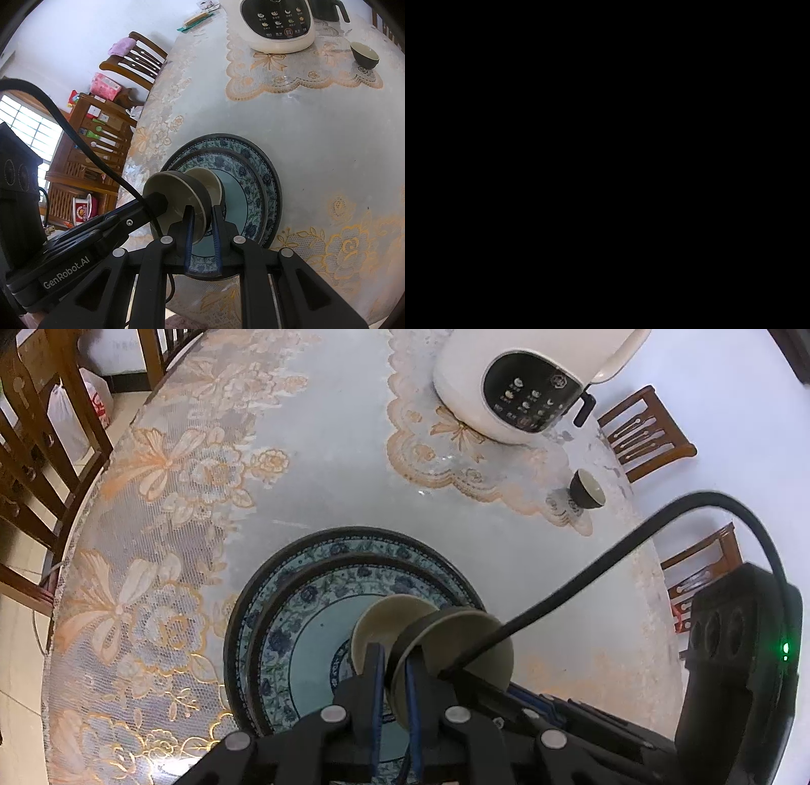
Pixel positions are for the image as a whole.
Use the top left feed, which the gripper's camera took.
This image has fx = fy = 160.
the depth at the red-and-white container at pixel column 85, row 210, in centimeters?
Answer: Approximately 123.0 centimeters.
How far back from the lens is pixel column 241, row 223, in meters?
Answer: That's 0.142 meters.
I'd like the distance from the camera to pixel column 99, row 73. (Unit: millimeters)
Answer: 1134 millimeters, roughly.
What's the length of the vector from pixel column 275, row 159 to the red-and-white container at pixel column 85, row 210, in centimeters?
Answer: Roughly 172.6 centimeters in a straight line.
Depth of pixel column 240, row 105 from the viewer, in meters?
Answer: It's roughly 0.210 meters from the lens.
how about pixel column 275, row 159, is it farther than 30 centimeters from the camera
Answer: No.
